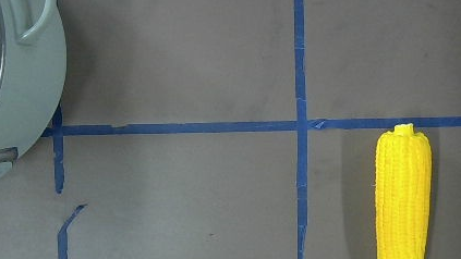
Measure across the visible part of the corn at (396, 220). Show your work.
Physical size ~ 4.7 cm
Endpoints: (376, 220), (427, 222)
Size in pixels = sqrt((427 - 376)**2 + (222 - 220)**2) = 51 px
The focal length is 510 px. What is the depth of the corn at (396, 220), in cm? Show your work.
Distance from the camera = focal length * physical size / size in pixels = 510 * 4.7 / 51 = 47.0 cm
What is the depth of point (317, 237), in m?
0.51
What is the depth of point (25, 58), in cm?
39.0
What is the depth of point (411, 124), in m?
0.47
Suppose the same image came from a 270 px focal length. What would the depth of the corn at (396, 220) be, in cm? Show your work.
Distance from the camera = focal length * physical size / size in pixels = 270 * 4.7 / 51 = 24.9 cm
